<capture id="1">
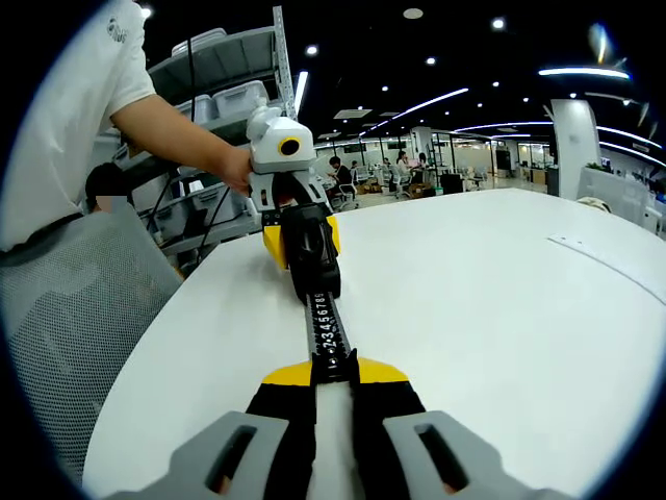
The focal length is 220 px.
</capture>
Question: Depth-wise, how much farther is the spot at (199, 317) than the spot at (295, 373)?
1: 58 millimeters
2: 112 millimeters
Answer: 2: 112 millimeters

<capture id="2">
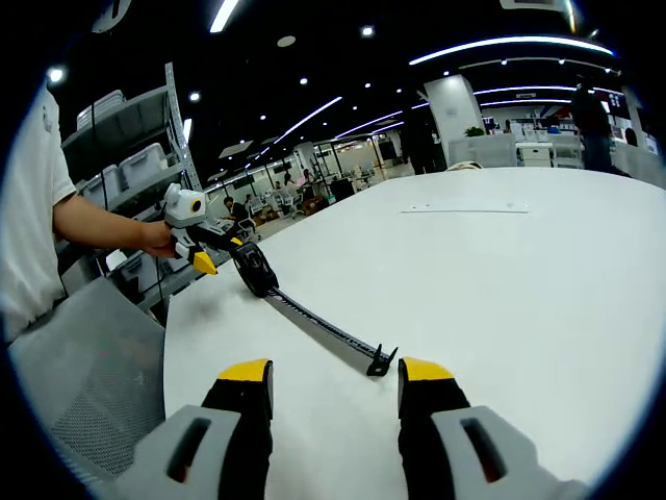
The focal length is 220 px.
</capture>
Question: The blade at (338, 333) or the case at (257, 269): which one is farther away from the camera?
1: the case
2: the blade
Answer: 1: the case

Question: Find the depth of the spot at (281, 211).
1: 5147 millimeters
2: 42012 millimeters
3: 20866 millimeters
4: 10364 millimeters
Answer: 1: 5147 millimeters

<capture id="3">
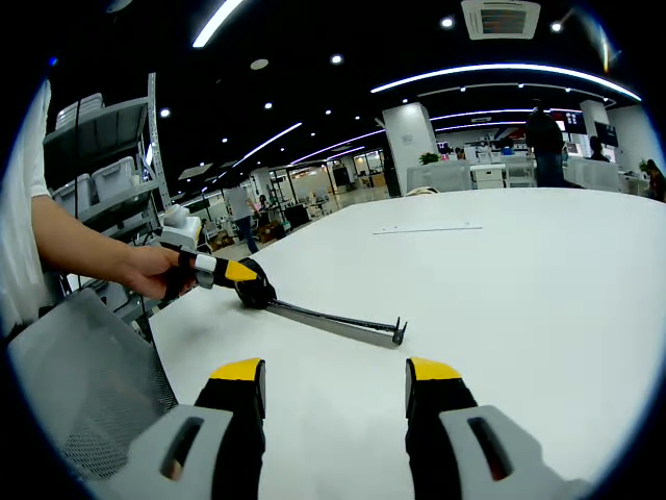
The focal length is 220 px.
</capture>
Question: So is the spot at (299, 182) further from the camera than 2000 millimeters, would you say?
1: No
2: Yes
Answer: 2: Yes

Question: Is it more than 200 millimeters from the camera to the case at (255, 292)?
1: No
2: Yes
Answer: 2: Yes

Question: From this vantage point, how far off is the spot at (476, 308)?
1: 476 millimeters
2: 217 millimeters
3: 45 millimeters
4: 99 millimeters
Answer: 2: 217 millimeters

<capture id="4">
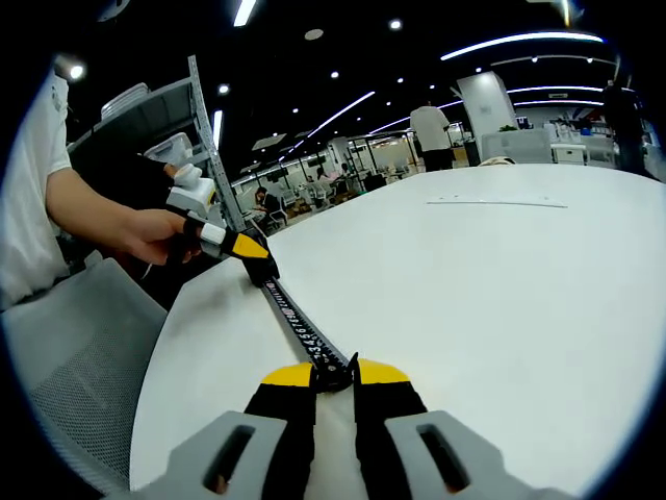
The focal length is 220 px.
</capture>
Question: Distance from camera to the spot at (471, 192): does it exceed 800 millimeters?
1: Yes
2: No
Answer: 2: No

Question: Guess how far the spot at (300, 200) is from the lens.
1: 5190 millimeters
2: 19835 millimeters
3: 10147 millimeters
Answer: 1: 5190 millimeters

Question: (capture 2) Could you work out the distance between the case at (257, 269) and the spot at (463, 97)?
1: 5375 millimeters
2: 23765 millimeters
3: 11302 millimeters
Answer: 1: 5375 millimeters

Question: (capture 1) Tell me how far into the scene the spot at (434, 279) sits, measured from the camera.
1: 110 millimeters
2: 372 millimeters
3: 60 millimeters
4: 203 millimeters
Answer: 4: 203 millimeters

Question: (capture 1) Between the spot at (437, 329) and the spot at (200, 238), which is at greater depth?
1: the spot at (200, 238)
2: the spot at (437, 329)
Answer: 1: the spot at (200, 238)

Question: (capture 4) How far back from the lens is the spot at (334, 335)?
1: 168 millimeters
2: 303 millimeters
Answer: 1: 168 millimeters

